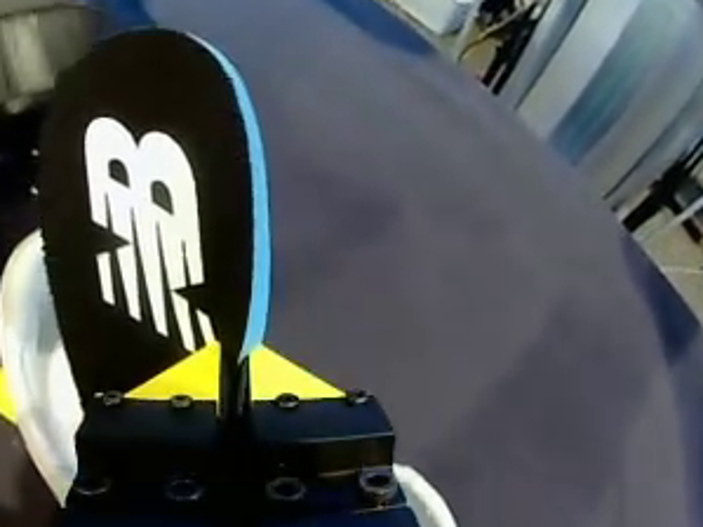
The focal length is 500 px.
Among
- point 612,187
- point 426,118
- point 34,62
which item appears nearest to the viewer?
point 34,62

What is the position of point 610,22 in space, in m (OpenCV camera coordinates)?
(0.407, -0.320, 0.608)

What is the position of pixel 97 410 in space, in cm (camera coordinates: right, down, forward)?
(-4.6, 3.0, 8.3)

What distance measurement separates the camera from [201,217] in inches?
4.49

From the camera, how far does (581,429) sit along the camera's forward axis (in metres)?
0.321

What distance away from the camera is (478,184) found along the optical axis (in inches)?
15.96

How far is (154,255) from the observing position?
0.383 feet

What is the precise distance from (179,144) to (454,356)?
0.246 meters

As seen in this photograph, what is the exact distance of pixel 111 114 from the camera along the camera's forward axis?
107 millimetres

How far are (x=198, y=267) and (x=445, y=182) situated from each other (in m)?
0.305

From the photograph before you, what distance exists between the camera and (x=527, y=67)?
0.802m

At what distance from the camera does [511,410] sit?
0.308 m

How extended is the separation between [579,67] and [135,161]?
755mm

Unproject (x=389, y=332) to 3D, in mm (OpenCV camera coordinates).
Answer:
(24, 43, 304)

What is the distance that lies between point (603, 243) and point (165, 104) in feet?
1.424

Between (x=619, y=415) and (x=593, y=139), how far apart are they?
0.512m

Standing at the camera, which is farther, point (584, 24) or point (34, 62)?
point (584, 24)

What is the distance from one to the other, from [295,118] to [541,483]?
1.050 feet

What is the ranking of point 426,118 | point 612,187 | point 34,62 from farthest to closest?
1. point 612,187
2. point 426,118
3. point 34,62

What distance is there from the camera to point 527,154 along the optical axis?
0.458m

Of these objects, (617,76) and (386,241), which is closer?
(386,241)

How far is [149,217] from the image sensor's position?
0.114 meters

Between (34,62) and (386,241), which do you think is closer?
(34,62)
